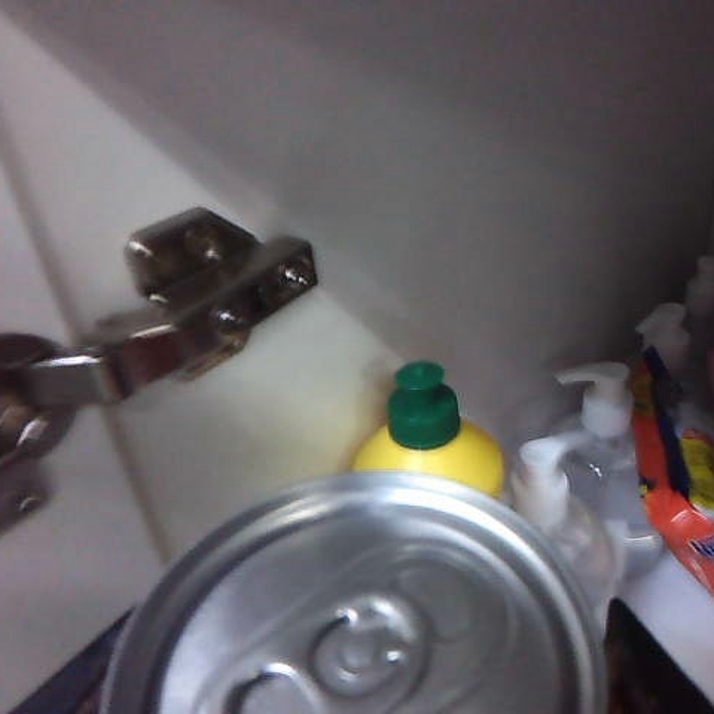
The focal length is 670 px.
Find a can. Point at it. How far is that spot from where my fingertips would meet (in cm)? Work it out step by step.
Where the fingertips would meet: at (378, 618), depth ≈ 9.6 cm
Can: at (381, 591), depth ≈ 9.6 cm
Forward = object depth - fingertip depth = 9.6 - 9.6 = 0.0 cm
Right of the fingertips ≈ 0.0 cm
Down from the fingertips ≈ -0.4 cm
Straight-line distance = √(forward² + right² + down²) = √(0.0² + 0.0² + (-0.4)²) = 0.4 cm
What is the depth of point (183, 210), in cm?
19.6
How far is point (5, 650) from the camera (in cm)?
18.5
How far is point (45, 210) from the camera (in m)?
0.166
